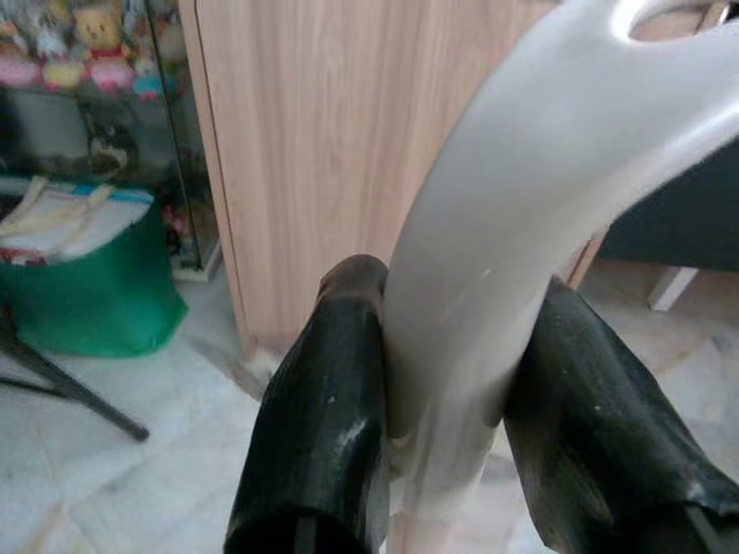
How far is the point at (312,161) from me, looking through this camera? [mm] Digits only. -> 635
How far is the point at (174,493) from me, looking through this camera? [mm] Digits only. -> 750
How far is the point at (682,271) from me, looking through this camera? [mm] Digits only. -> 1037
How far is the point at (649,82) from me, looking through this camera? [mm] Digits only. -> 64
